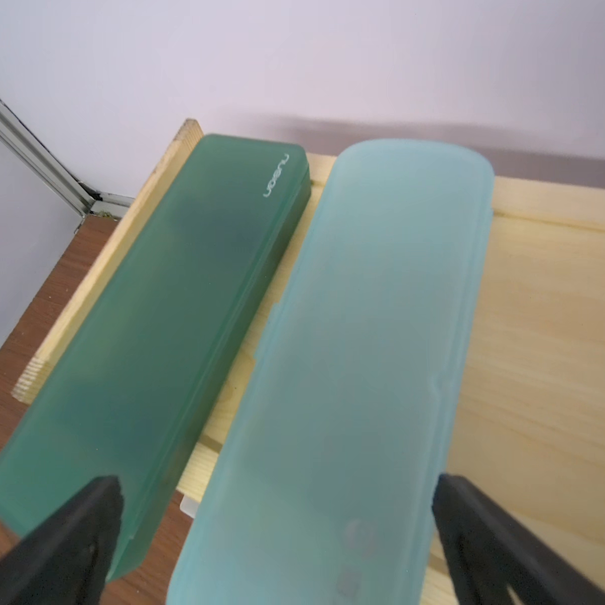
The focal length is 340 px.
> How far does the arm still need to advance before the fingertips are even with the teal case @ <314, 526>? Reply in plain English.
Roughly 0.8 centimetres.
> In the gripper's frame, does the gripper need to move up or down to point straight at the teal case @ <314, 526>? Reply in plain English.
It's down.
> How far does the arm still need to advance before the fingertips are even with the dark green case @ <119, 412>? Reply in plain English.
Roughly 4.4 centimetres.
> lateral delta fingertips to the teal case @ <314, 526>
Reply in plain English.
1.7 centimetres to the right, roughly.
